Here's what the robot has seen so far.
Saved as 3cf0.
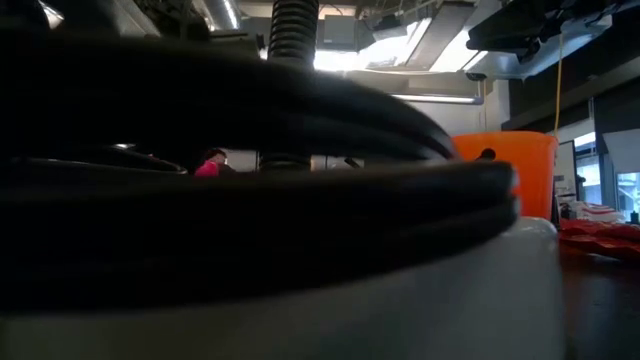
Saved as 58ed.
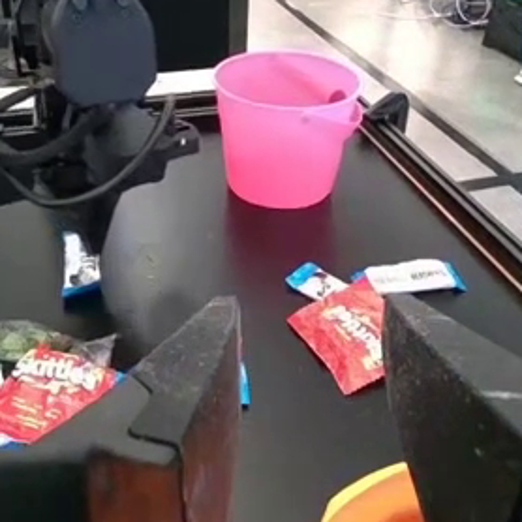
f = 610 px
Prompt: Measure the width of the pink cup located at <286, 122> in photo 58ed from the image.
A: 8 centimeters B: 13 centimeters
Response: B

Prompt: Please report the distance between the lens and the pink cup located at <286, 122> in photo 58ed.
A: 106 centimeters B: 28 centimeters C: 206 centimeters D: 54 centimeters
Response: D

